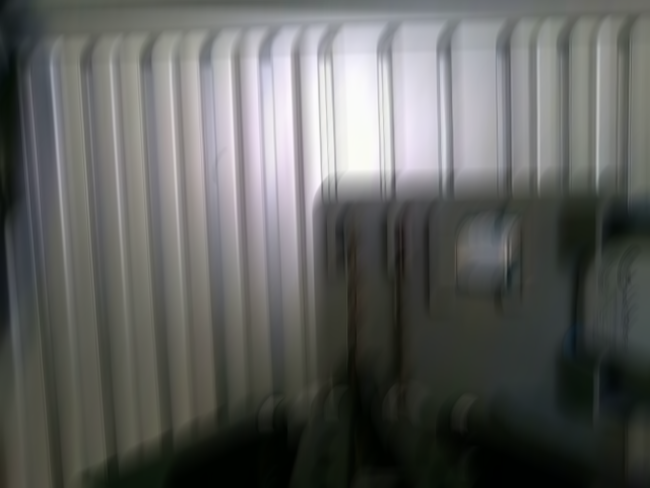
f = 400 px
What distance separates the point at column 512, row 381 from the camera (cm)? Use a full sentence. Along the camera's viewing axis, the point at column 512, row 381 is 26.8 centimetres out.
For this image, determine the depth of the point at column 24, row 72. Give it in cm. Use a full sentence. Along the camera's viewing axis, the point at column 24, row 72 is 26.4 centimetres out.
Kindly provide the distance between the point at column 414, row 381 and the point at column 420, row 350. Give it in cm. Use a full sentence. From the point at column 414, row 381 to the point at column 420, row 350 it is 2.2 centimetres.
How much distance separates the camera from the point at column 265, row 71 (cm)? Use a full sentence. The camera is separated from the point at column 265, row 71 by 26.4 centimetres.
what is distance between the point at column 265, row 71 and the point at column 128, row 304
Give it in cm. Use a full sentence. distance from the point at column 265, row 71 to the point at column 128, row 304 is roughly 18.1 centimetres
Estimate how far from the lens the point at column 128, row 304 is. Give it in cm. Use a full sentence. In camera coordinates, the point at column 128, row 304 has a depth of 27.1 centimetres.
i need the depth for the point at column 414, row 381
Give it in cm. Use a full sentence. In this image, the depth of the point at column 414, row 381 is roughly 26.7 centimetres.
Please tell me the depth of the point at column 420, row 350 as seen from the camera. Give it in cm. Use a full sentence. Along the camera's viewing axis, the point at column 420, row 350 is 26.6 centimetres out.
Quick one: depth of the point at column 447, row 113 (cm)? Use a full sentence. The point at column 447, row 113 lies at roughly 26.4 centimetres from the camera.
